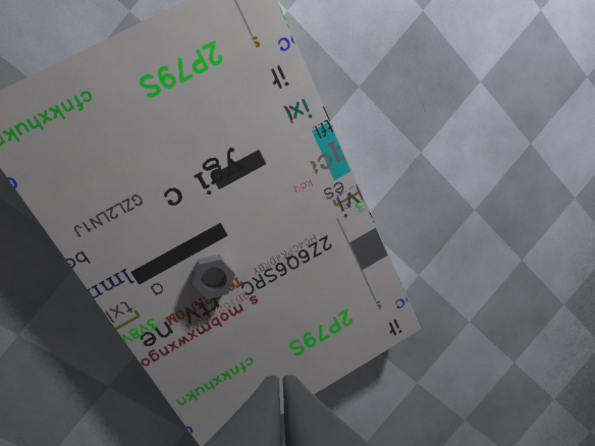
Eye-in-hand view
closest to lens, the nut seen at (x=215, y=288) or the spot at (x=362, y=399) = nut seen at (x=215, y=288)
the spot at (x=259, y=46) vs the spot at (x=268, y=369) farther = spot at (x=268, y=369)
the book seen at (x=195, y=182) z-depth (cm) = 21
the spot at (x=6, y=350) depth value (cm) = 23
